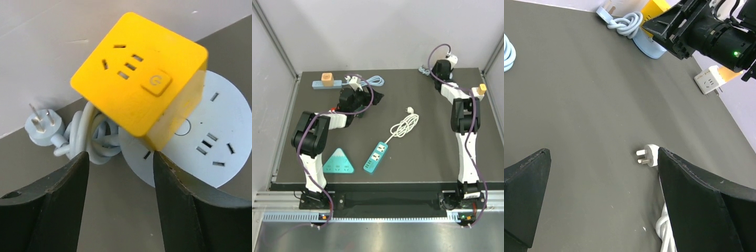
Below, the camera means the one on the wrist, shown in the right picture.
Prompt: Estimate how far the cube at (654, 7) sits to the left or right of the gripper tips. Use inches. A rough figure will do. Reply in plain English.
Response: Just about 4 in right.

Prompt: Looking at this photo, what's the depth of the cube at (654, 7)? Use inches. A rough figure will do. Reply in plain English.
Response: The camera is 17 in from the cube at (654, 7).

